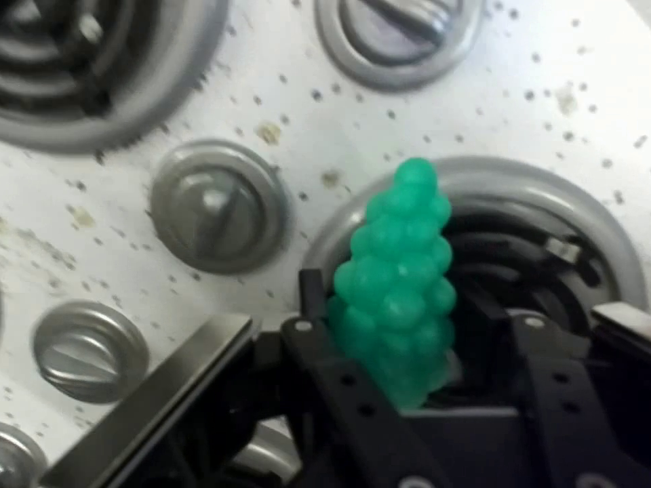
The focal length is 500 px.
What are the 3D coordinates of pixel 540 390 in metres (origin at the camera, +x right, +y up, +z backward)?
(0.037, -0.026, -0.088)

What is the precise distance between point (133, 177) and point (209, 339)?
10.5 cm

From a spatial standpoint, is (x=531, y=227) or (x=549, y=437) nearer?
(x=549, y=437)

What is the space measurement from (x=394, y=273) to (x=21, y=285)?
172 millimetres

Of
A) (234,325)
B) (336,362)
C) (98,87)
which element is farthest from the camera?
(98,87)

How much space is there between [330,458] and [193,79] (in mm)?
144

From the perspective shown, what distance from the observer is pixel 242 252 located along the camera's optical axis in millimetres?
197

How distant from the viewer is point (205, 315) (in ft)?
0.706

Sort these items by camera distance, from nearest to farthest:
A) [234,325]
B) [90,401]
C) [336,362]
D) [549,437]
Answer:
[549,437]
[336,362]
[234,325]
[90,401]

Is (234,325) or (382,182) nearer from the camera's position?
(234,325)

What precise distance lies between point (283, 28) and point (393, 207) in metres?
0.077

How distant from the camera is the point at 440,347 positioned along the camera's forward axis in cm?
14.1

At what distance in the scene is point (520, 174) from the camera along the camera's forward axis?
0.180 meters

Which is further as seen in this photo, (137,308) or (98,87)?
(137,308)

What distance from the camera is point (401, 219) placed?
0.472 feet

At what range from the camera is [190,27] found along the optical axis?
16.6cm

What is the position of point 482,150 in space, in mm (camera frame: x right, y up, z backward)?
(57, 34, -183)

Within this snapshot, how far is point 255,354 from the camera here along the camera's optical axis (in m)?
0.121

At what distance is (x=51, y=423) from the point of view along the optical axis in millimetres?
244

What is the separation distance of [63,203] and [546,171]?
0.616ft

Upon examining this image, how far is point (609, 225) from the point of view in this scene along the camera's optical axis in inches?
7.25

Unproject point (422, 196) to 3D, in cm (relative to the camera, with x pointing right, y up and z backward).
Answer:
(2.8, 1.4, -14.4)

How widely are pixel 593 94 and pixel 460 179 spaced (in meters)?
0.051
